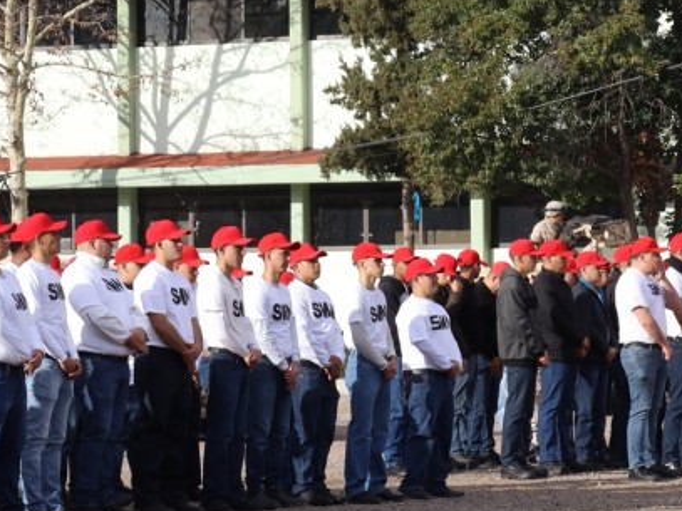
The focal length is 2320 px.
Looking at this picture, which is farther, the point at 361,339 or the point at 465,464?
the point at 465,464

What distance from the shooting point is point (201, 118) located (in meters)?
47.8

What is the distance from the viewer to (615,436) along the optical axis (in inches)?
847

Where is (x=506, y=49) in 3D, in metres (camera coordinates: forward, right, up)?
(39.97, 2.86, 3.55)

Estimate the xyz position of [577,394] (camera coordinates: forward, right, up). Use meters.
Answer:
(21.10, 2.15, -1.27)

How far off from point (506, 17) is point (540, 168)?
8.65ft

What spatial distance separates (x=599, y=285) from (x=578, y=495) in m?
4.27

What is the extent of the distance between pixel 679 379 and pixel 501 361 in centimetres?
163

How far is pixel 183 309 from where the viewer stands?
1625cm

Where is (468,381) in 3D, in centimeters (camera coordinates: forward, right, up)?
(2213, 122, -120)

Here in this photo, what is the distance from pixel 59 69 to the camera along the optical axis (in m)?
48.0

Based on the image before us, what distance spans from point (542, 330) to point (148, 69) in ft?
93.3

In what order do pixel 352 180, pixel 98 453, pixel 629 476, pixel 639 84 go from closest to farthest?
pixel 98 453 → pixel 629 476 → pixel 639 84 → pixel 352 180

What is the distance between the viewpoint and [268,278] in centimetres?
1702

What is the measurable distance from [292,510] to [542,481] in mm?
3469

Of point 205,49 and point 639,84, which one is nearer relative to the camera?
point 639,84

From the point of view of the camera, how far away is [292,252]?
17.5 metres

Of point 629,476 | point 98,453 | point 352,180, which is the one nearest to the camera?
point 98,453

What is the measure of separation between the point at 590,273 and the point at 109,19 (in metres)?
27.6

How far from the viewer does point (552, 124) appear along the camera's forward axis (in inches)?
1552

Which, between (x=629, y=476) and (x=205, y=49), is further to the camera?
(x=205, y=49)

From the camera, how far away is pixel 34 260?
15.4 metres

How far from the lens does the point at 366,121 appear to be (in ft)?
141
